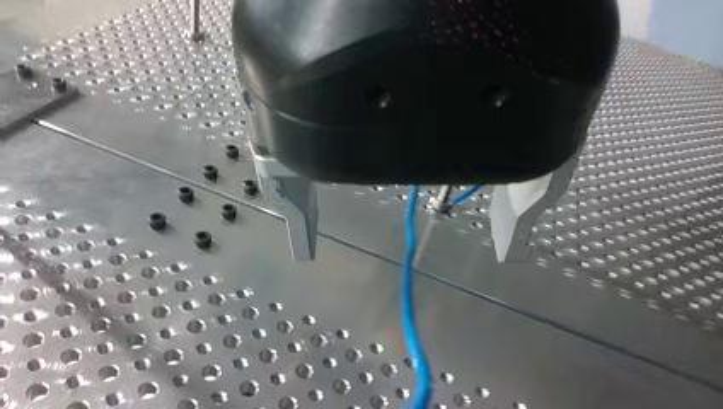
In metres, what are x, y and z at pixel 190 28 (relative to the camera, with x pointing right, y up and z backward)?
(-0.178, 0.193, -0.521)

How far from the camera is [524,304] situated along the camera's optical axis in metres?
0.341

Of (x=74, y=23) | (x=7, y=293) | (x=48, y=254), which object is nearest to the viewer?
(x=7, y=293)

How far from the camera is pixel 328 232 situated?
350 mm

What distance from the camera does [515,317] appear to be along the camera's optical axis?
330 mm

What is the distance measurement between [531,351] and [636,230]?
7.52 inches

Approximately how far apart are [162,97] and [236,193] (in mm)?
129

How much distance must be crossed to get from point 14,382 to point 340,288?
166 millimetres

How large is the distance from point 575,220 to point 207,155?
0.295 m

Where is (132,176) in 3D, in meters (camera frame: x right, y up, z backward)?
(-0.156, 0.029, -0.345)

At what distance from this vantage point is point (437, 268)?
1.141 ft

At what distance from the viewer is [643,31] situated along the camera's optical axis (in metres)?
1.179

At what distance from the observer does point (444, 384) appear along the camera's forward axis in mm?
279

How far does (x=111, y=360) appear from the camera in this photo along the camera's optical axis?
9.54 inches

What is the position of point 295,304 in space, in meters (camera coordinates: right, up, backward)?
(-0.041, -0.048, -0.297)

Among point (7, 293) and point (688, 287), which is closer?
point (7, 293)

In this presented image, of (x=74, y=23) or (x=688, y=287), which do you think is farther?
(x=74, y=23)

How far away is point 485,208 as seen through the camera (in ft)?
1.345

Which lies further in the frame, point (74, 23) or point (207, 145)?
point (74, 23)

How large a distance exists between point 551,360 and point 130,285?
0.798ft

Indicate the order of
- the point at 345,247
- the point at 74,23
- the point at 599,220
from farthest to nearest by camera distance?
1. the point at 74,23
2. the point at 599,220
3. the point at 345,247

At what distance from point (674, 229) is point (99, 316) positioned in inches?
17.46

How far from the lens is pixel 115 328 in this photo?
0.256 m
